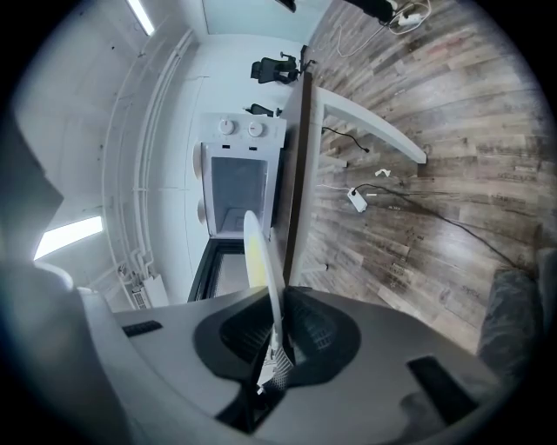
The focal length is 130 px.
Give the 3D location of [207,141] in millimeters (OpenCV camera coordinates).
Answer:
(-192, -211, 293)

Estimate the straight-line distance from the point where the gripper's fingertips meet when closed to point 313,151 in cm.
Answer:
31.5

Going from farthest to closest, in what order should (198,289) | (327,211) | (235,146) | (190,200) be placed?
(190,200), (327,211), (235,146), (198,289)

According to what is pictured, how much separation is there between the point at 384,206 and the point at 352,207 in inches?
11.93

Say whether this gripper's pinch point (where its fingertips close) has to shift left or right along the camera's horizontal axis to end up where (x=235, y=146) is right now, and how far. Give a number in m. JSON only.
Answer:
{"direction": "left", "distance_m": 0.120}

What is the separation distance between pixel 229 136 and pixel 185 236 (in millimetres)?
2653

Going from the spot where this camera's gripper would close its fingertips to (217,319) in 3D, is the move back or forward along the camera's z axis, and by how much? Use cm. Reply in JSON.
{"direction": "back", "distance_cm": 5.5}

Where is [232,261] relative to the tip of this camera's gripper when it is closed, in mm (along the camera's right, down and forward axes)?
(-146, 82, 300)

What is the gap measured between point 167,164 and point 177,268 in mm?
2130

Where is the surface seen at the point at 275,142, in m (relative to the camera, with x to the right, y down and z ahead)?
(-0.011, -0.213, 0.327)

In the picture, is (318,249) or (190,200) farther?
(190,200)

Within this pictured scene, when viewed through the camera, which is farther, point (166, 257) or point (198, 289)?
point (166, 257)

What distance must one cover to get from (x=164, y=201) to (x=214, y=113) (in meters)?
2.707

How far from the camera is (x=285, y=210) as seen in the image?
36.9 centimetres

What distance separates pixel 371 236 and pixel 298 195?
0.820 meters

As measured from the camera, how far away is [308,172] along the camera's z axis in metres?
0.308

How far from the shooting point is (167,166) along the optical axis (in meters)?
1.924

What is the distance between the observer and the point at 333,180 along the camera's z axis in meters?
1.299

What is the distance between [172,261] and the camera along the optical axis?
2.279 m

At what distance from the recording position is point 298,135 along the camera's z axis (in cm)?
27.4

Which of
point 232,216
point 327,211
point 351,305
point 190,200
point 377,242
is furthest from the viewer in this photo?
point 190,200

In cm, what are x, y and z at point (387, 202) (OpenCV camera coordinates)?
(69.7, -11.1, 70.4)

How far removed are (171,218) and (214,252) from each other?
2551mm

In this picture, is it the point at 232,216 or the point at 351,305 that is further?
the point at 232,216

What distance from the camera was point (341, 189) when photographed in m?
1.179

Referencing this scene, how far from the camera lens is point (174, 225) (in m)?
2.165

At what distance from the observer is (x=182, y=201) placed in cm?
212.0
